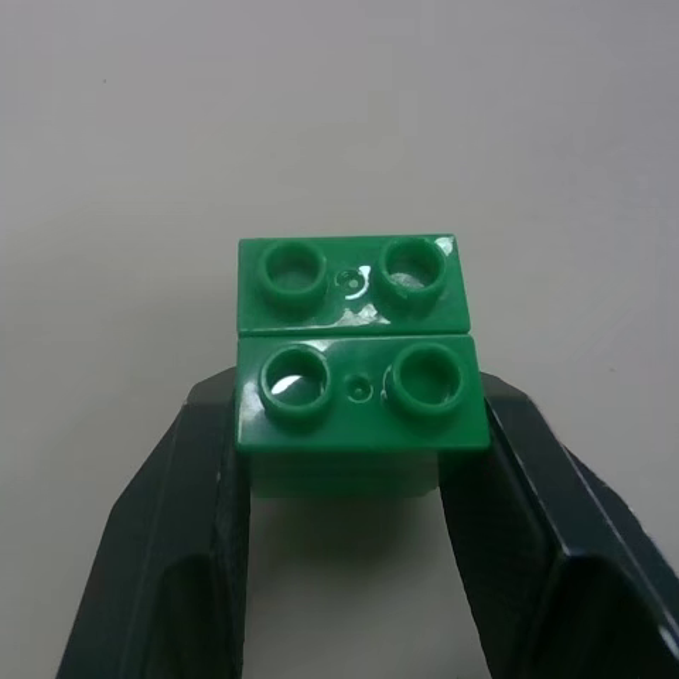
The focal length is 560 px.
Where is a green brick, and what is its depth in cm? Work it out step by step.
Pixel: (367, 283)
Opposite edges: (240, 288), (463, 284)
Size in the image = sqrt((463 - 240)^2 + (288 - 284)^2) = 223 px
Real size ≈ 3.3 cm
Depth = focal length * real size / size in the image = 560 * 3.3 / 223 = 8.3 cm
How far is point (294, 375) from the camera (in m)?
0.078
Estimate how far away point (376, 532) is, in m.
0.091
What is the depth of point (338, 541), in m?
0.091
